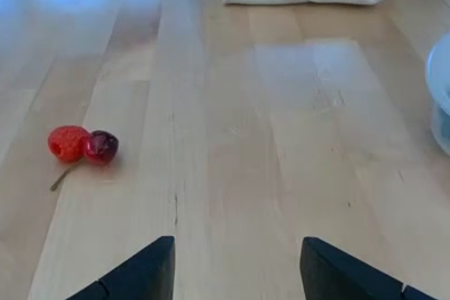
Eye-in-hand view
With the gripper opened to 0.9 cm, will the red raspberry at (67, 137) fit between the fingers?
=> No
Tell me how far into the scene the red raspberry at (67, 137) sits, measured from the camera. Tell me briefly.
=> Looking through the camera, the red raspberry at (67, 137) is about 9.4 in away.
